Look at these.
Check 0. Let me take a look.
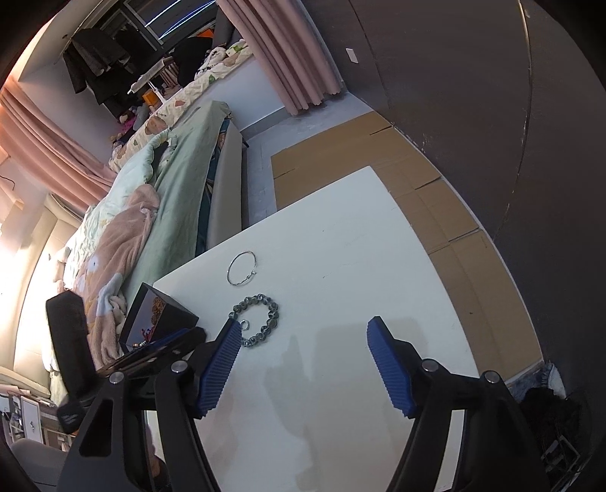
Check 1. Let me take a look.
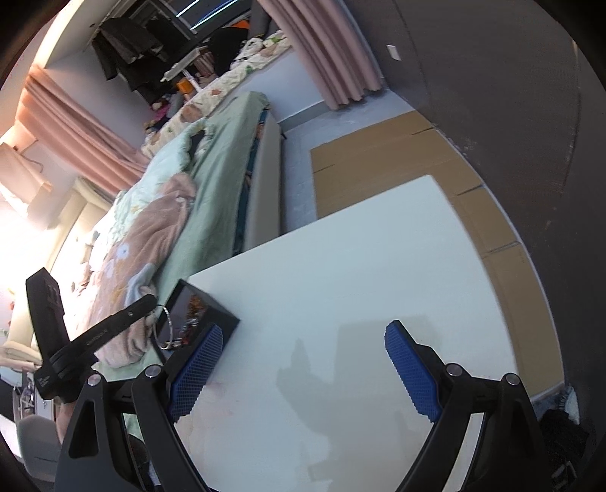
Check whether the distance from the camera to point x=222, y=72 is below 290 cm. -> Yes.
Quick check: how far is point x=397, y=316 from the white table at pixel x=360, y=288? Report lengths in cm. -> 5.2 cm.
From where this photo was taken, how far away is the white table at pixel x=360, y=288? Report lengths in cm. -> 23.8 cm.
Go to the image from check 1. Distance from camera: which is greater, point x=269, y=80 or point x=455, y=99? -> Point x=269, y=80.
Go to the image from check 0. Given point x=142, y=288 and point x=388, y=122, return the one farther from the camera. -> Point x=388, y=122.
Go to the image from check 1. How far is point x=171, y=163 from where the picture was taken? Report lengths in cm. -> 74.8 cm.
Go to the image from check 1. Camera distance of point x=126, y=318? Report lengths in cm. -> 18.7 cm.
